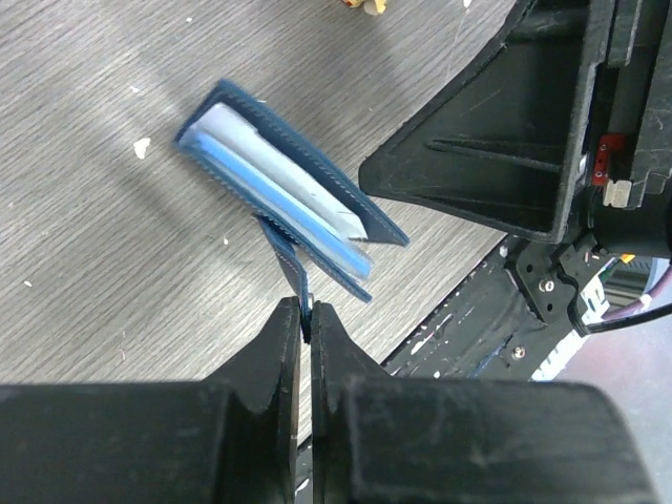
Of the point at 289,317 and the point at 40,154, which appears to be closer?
the point at 289,317

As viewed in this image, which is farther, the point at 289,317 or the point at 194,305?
the point at 194,305

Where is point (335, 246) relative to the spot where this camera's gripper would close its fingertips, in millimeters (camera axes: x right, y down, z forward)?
(11, -21, 37)

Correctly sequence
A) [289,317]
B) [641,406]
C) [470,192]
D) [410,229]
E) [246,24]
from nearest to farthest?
[289,317] → [470,192] → [246,24] → [410,229] → [641,406]

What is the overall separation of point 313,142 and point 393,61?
2.89 inches

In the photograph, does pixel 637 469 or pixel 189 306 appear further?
pixel 189 306

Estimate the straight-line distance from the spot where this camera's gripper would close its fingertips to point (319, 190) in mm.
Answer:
55

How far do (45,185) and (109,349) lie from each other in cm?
8.5

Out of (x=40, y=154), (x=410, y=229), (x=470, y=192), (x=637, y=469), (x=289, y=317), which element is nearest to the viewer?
(x=637, y=469)

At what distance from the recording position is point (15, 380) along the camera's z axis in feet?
0.669

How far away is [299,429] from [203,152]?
0.603 ft

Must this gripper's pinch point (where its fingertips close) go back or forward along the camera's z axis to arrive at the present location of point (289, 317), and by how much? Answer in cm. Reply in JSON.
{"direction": "back", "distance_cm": 2.5}

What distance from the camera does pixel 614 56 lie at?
0.118 meters

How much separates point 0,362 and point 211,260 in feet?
0.355

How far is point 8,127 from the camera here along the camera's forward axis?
7.53 inches

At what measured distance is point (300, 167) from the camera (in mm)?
180

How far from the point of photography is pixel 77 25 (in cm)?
19.9

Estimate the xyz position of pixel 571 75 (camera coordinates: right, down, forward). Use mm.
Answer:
(68, -51, 135)

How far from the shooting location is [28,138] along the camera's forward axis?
0.641 ft

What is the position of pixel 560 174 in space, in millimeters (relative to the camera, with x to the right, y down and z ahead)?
(68, -23, 141)

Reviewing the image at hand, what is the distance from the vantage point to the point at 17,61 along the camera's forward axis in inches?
7.49

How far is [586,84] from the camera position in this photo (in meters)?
0.122

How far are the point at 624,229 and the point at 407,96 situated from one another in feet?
0.614

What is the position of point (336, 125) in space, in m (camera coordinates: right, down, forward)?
(0.000, -0.074, 0.265)

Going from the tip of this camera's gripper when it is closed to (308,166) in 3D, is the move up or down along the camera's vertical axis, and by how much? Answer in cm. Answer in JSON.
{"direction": "up", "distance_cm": 5.3}

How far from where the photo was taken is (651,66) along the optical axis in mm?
132

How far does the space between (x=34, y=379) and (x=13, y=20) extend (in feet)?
0.535
